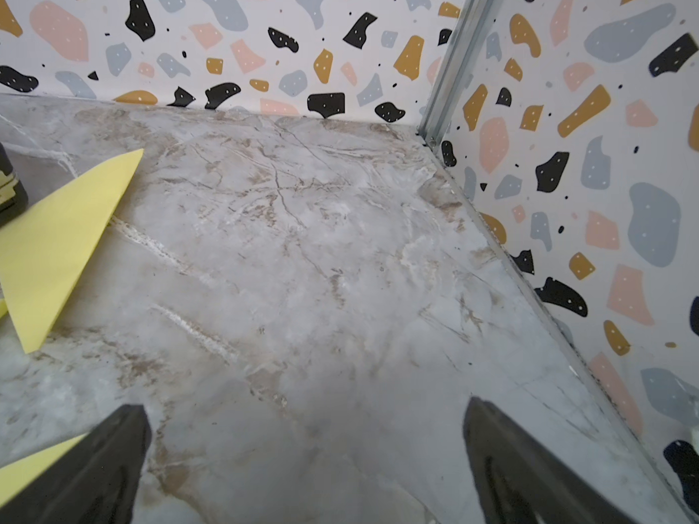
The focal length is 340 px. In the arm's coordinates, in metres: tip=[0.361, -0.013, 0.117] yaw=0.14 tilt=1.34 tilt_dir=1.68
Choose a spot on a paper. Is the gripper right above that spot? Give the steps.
Paper: pixel (40, 249)
Where the gripper would land: (279, 516)
Offset right in the picture ≈ -0.177 m
Offset up in the picture ≈ 0.128 m
Picture right, in the arm's axes = (cos(yaw), sin(yaw)) = (cos(0.14), sin(0.14)) = (0.990, 0.140)
Picture up, in the arm's axes = (-sin(yaw), cos(yaw)) = (-0.140, 0.990)
Move = offset right * picture right + offset up * picture up = -0.177 * (0.990, 0.140) + 0.128 * (-0.140, 0.990) = (-0.193, 0.102) m
New position = tip + move = (0.361, -0.013) + (-0.193, 0.102) = (0.168, 0.089) m
Distance to move = sqrt((-0.193)^2 + 0.102^2) = 0.218 m
Lined up (within 0.02 m)? 0.218 >= 0.02, so no
